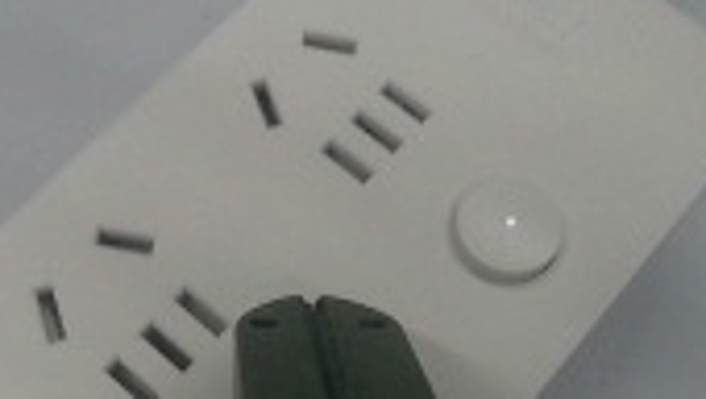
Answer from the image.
How far from the camera would you say the round white button @ x=508, y=230 is? In inches, please. Roughly is fine. Answer in JSON.
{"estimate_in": 5}
From where this photo was taken, how far away is pixel x=433, y=355? In inches, please. Roughly is fine. Answer in JSON.
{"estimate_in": 5}
Between pixel x=151, y=317 and pixel x=496, y=105, which is nearer the lens? Answer in JSON.
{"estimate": "pixel x=151, y=317"}
Find the distance between pixel x=272, y=176 and the camera. In inches, please. Roughly is fine. Answer in JSON.
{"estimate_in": 5}
Distance of pixel x=176, y=164 from the lens? In inches, please. Roughly is fine. Answer in JSON.
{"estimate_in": 5}
In this photo, does pixel x=147, y=218 lie less than 3.7 in from the point the shot was taken from? Answer in JSON.
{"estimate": false}
